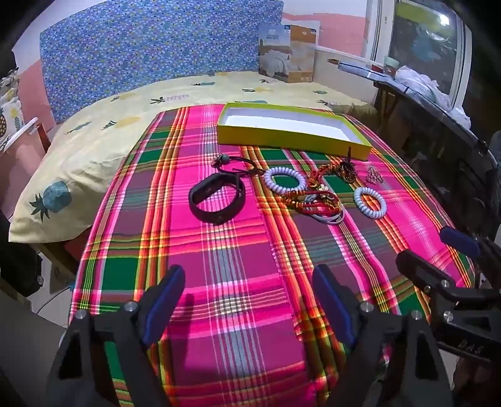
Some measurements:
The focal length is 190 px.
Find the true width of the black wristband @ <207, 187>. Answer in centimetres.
6.4 centimetres
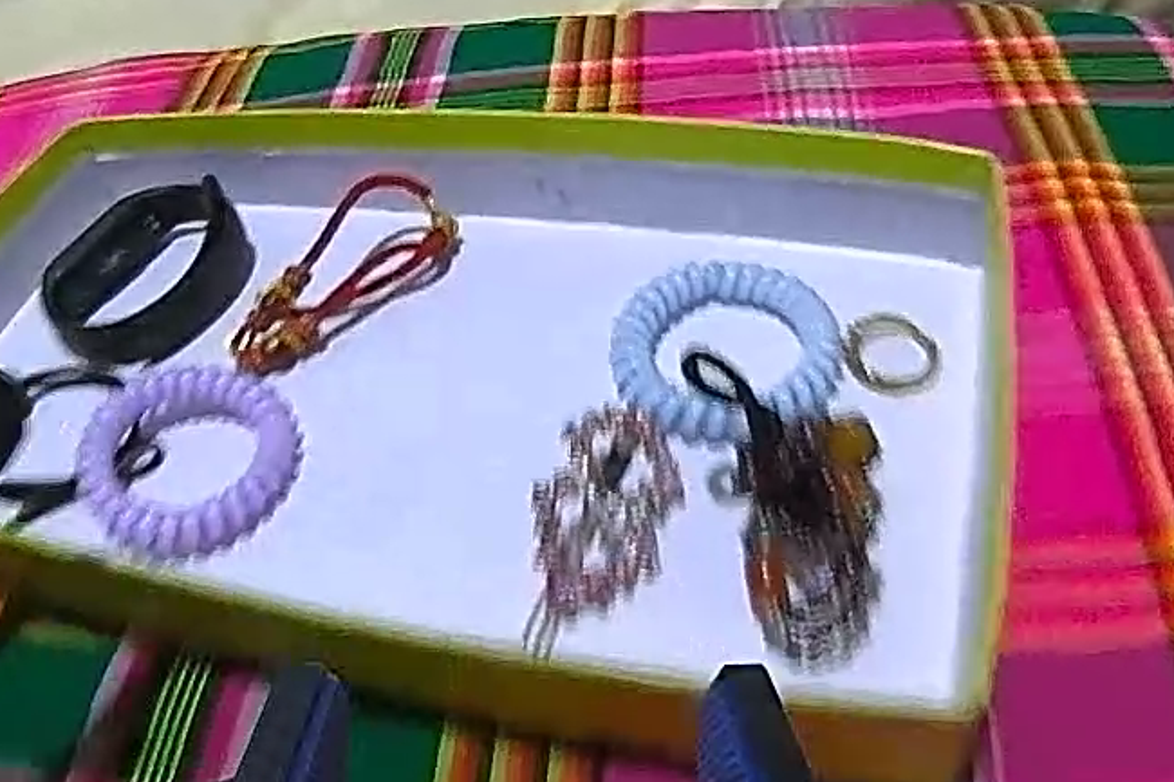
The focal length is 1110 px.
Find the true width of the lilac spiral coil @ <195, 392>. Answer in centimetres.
5.1 centimetres
